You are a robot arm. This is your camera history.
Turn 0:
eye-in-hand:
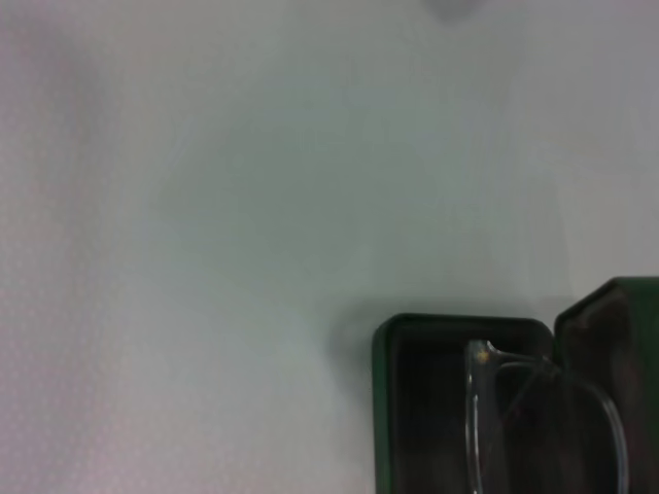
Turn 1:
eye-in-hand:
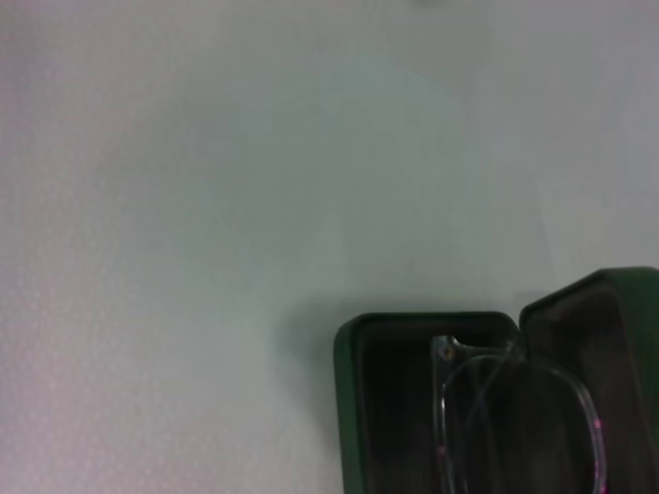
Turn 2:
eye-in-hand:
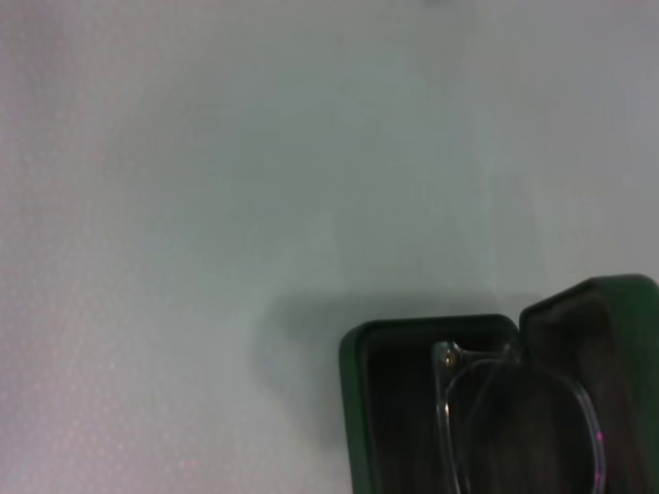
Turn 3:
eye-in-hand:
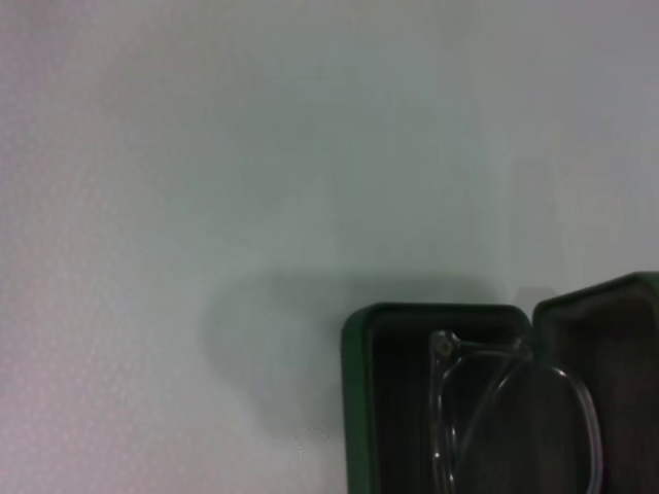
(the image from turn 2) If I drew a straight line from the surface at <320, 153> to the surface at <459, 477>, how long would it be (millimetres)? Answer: 131
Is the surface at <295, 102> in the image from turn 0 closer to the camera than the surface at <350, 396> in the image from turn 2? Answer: nope
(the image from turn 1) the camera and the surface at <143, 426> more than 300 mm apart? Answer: nope
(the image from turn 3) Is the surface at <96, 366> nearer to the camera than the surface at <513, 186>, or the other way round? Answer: surface at <96, 366>
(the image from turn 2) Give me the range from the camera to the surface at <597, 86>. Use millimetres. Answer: 319
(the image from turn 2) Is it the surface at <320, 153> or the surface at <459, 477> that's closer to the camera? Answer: surface at <459, 477>
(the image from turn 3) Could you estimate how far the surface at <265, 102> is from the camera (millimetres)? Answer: 223
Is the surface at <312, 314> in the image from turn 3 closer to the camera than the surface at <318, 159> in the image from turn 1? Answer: yep
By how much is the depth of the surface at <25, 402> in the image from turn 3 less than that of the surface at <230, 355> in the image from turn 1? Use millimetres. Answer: 42
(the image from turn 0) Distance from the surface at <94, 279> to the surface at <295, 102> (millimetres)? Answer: 109
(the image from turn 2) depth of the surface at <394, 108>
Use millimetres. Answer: 270
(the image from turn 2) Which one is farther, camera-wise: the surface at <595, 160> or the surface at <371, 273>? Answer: surface at <595, 160>
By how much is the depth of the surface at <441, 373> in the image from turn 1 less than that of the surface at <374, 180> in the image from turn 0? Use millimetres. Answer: 46
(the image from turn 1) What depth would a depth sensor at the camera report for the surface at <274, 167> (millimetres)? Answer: 238
